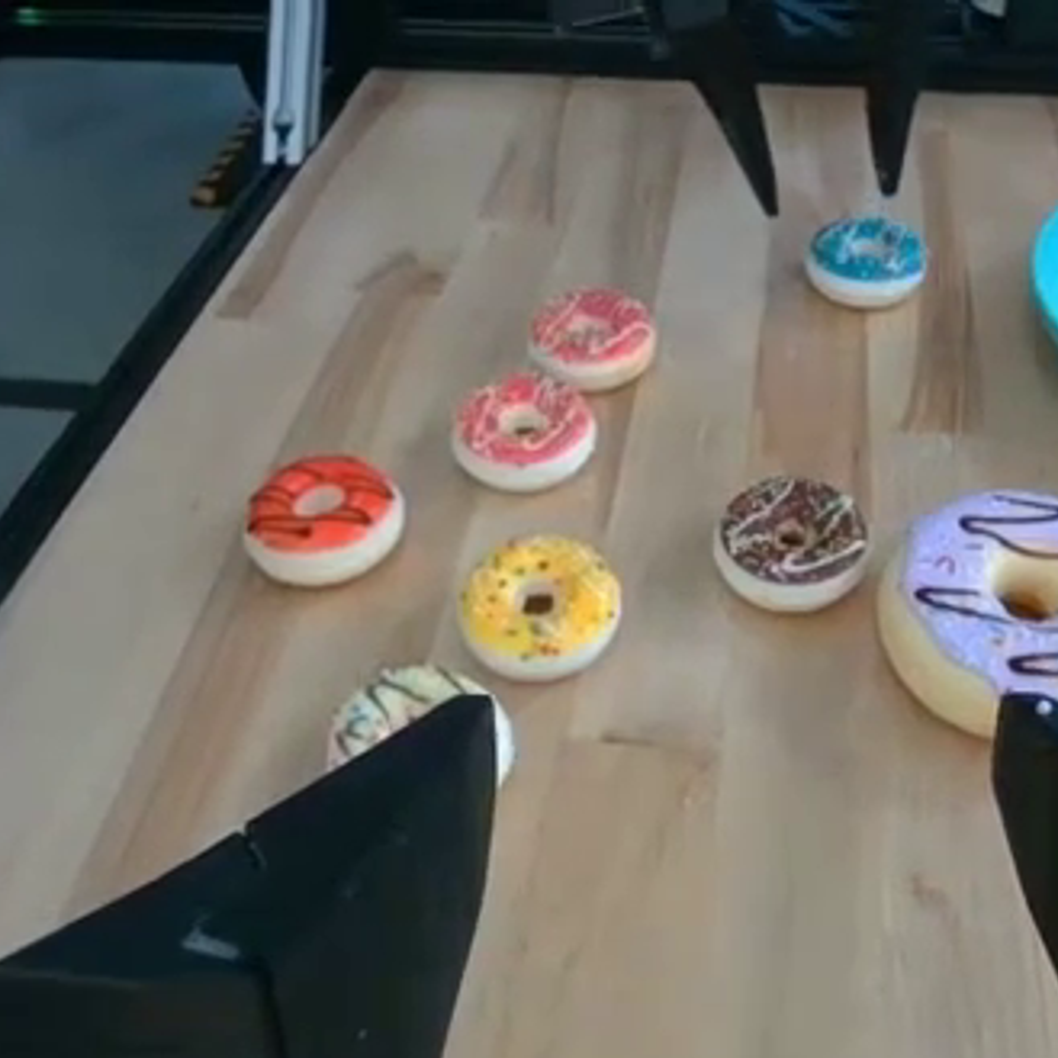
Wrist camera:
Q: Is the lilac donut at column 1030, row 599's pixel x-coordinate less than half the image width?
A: no
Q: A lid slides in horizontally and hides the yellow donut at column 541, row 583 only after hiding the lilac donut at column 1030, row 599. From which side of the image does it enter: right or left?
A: right
